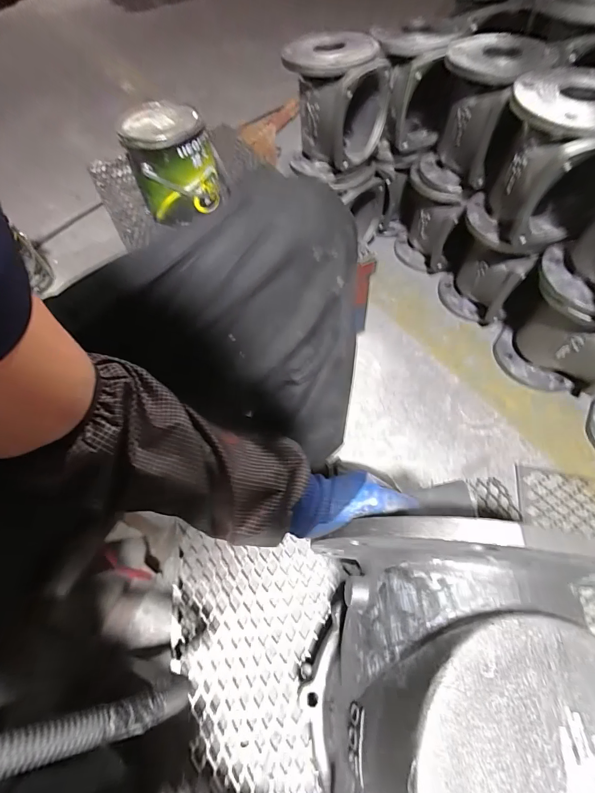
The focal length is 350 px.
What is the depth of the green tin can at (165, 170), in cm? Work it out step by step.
Edges: (146, 102), (193, 219)
Actual size: about 24.5 cm
Size in the image = sqrt((193 - 146)^2 + (219 - 102)^2) = 126 px
Distance from the camera = focal length * actual size / size in the image = 350 * 24.5 / 126 = 68.1 cm
